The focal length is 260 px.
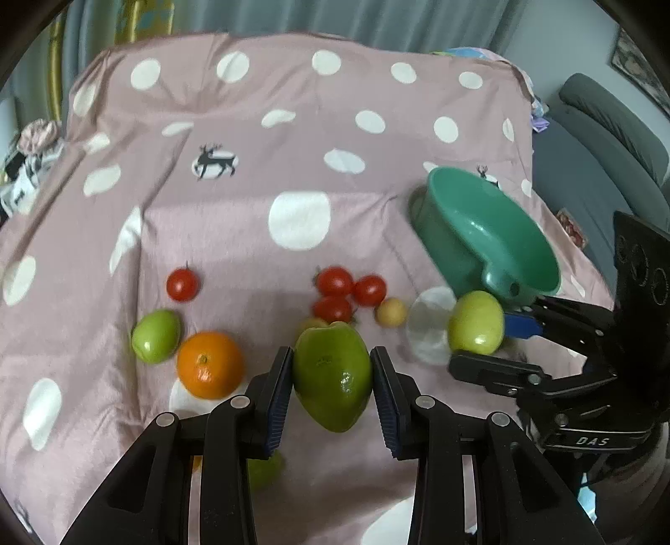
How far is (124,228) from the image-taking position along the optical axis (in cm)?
17.6

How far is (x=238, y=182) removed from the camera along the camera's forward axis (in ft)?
0.944

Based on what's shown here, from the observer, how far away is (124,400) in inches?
4.46

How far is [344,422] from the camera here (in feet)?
0.328

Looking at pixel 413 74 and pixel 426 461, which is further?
pixel 413 74

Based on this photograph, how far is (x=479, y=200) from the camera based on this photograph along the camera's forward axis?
1.048 feet

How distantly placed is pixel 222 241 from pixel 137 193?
163 millimetres

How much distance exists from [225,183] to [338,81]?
1.267ft

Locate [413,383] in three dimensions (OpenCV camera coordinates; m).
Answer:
(0.030, 0.037, 0.089)

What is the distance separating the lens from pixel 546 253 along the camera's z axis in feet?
0.847

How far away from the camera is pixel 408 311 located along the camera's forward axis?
8.96 inches

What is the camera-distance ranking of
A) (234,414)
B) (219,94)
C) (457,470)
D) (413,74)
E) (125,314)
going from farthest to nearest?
(413,74), (219,94), (125,314), (234,414), (457,470)

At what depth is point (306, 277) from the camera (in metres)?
0.236

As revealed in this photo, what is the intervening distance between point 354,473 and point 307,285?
6.32 inches

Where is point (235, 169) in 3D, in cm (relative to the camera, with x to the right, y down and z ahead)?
(-13.0, -15.6, 30.4)

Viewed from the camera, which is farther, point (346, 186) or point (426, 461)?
point (346, 186)

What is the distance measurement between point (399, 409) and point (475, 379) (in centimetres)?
6.8

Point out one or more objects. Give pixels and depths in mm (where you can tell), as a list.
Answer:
- grey armchair (607, 138)
- small yellow fruit (390, 312): 210 mm
- dark green mango-shaped fruit (333, 375): 97 mm
- lone cherry tomato (182, 285): 180 mm
- bowl (494, 235): 334 mm
- pink polka-dot cloth (251, 218): 237 mm
